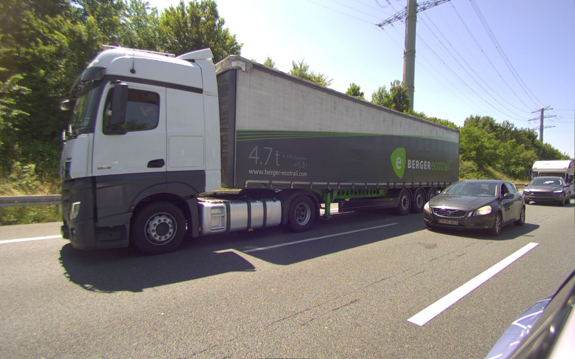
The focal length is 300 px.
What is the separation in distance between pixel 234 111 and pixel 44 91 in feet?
41.0

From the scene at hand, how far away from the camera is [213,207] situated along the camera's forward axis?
246 inches

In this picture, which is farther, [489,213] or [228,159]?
[489,213]

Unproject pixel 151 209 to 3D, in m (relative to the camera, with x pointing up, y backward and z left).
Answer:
(-0.60, -5.55, 2.46)

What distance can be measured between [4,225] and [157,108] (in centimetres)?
663

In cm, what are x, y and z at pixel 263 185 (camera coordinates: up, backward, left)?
(-22, -696, 47)

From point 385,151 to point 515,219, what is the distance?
4.22 metres

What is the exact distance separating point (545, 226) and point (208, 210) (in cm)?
1021

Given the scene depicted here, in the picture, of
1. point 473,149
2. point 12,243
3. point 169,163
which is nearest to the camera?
point 169,163

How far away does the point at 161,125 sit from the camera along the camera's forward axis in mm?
5811

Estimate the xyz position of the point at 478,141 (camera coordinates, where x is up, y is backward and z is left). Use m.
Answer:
(5.79, -51.52, -33.79)

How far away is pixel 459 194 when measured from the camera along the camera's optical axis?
32.9 feet

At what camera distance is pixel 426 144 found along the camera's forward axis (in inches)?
505

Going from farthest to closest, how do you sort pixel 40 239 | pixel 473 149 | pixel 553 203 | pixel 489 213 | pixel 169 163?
pixel 473 149, pixel 553 203, pixel 489 213, pixel 40 239, pixel 169 163

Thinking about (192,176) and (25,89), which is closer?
(192,176)

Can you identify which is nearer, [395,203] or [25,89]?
[395,203]

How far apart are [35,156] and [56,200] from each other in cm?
468

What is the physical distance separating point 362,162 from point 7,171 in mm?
13461

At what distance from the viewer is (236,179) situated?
6.65 m

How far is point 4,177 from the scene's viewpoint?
11380mm

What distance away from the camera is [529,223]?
32.2 ft

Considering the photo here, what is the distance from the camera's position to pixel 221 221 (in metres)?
6.49

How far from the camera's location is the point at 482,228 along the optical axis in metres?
7.53
